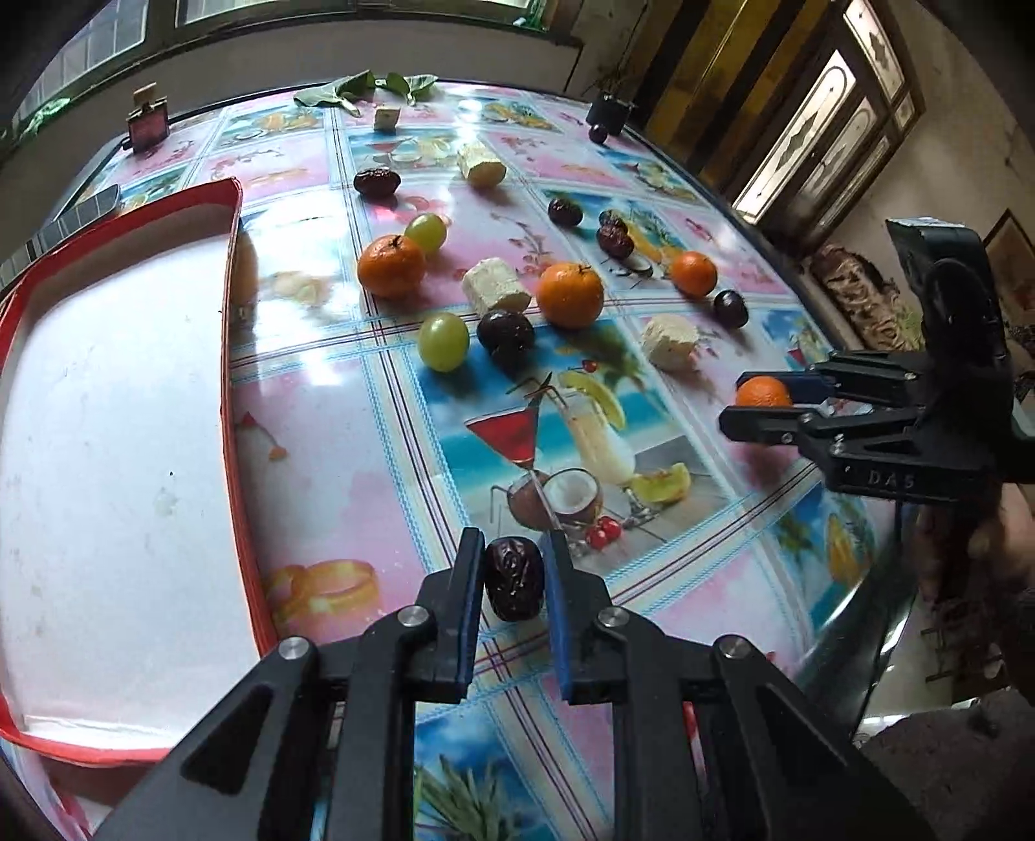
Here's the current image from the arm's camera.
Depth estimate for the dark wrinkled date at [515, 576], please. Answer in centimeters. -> In this image, the depth of the dark wrinkled date at [515, 576] is roughly 10.6 centimeters.
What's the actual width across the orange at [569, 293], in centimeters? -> Side to side, the width of the orange at [569, 293] is about 3.4 centimeters.
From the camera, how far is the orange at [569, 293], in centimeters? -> Measured from the camera, the orange at [569, 293] is 18.6 centimeters away.
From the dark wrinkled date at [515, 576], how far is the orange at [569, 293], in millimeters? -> In the real scene, the dark wrinkled date at [515, 576] and the orange at [569, 293] are separated by 138 millimeters, point to point.
